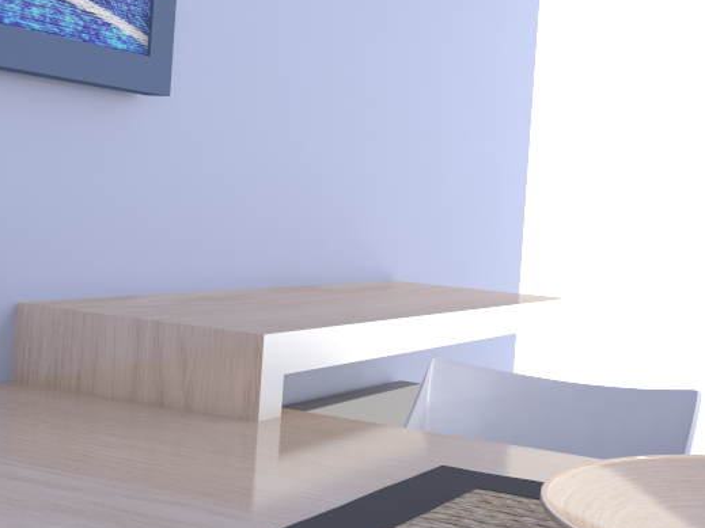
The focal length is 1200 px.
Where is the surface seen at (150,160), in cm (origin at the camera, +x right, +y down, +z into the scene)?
(-36, -19, 217)

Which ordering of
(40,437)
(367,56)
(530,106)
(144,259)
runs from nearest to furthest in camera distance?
(40,437) → (144,259) → (367,56) → (530,106)

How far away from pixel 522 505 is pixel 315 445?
13.6 inches

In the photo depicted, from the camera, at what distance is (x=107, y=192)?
2076mm

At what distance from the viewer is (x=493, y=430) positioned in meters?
1.93

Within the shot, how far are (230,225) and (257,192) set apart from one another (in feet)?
0.37

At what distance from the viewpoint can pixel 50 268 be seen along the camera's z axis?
1974 mm

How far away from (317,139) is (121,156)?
2.14 feet

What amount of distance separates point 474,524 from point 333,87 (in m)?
1.64

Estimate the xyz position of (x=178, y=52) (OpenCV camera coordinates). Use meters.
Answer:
(-0.32, -0.39, 2.21)

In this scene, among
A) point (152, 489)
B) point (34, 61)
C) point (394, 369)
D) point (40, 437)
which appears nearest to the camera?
point (152, 489)

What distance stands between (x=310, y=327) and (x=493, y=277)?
1871mm

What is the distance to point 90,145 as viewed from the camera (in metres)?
2.03

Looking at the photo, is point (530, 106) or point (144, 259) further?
point (530, 106)

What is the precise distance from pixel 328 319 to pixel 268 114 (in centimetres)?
67

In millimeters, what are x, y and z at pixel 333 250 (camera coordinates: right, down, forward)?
(-43, -32, 2767)

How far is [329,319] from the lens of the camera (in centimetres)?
196

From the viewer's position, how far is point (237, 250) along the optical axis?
7.97 ft

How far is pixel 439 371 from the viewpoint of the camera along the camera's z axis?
6.41 ft

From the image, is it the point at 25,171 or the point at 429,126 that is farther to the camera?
the point at 429,126

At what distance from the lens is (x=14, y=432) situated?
1532mm

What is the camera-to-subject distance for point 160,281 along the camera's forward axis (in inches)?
87.6

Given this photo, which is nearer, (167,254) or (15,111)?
(15,111)
